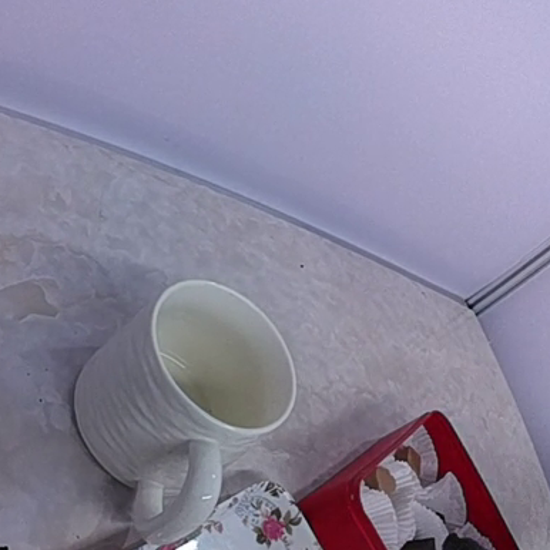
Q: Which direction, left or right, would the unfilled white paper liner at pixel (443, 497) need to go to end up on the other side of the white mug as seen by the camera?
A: left
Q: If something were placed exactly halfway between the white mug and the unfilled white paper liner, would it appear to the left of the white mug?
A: no
